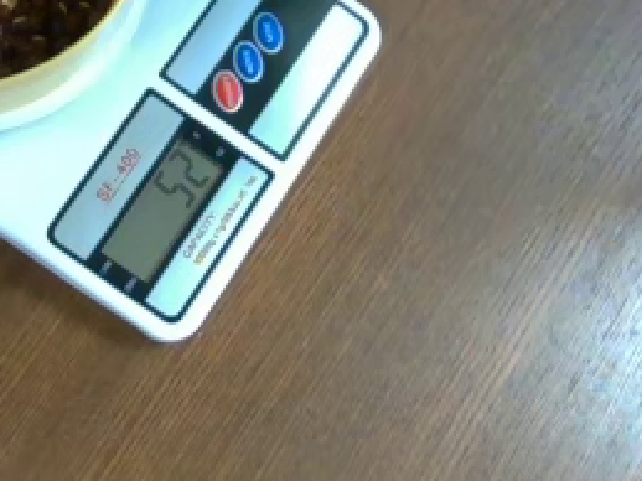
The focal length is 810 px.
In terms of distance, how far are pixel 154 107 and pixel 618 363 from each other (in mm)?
198

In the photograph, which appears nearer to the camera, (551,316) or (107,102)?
(107,102)

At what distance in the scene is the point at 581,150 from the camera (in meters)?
0.352

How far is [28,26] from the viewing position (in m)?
0.268

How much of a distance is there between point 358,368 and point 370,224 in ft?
0.183

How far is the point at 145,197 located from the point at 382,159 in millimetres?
99

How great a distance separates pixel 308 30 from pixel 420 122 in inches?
2.30

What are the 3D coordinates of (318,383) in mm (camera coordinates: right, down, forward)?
(-2, 52, 299)

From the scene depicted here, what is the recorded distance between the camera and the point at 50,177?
27.2cm

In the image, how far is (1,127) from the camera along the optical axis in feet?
0.867

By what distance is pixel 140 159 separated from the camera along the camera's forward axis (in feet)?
0.931

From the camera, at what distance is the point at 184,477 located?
0.909ft

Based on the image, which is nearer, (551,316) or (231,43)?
(231,43)

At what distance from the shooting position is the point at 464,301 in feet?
1.055

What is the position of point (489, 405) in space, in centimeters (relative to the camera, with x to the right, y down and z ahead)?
(6.0, 6.1, 31.2)

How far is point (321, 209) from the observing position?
31.8 centimetres

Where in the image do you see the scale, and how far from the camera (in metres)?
(189, 192), 0.288 metres
